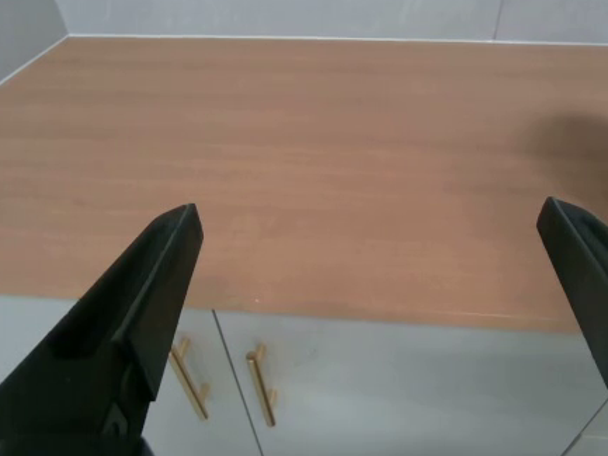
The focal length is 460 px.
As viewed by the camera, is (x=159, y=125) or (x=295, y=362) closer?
(x=295, y=362)

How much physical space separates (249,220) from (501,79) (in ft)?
1.539

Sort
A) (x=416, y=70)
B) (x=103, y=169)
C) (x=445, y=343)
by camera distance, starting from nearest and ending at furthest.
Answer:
(x=445, y=343) → (x=103, y=169) → (x=416, y=70)

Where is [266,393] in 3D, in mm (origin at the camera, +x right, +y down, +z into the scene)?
(-40, 182, 499)

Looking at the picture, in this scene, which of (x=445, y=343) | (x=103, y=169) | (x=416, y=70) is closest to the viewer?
(x=445, y=343)

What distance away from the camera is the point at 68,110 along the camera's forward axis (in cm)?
65.9

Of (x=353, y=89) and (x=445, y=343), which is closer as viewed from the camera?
(x=445, y=343)

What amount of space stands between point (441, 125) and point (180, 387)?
451 mm

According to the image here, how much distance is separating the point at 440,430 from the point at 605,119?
0.458 metres

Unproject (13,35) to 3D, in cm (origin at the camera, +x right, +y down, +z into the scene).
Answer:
(-46.6, -31.0, 76.5)

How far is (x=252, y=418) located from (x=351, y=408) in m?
0.139

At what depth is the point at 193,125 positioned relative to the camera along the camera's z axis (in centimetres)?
60.5

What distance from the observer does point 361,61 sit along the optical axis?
0.738 metres

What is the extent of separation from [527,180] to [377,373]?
0.868 ft

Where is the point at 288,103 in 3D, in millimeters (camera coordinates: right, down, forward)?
(-19, -174, 639)

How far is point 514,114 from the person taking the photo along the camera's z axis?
0.588 meters

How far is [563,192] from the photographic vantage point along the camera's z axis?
1.505ft

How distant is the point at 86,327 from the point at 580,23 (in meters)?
0.902

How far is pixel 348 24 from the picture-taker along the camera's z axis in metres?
0.797

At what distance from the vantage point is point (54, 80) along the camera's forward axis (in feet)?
2.422

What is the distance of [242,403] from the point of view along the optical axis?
549 millimetres

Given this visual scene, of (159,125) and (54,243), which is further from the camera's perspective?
(159,125)

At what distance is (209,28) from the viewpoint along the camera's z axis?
83.8 centimetres
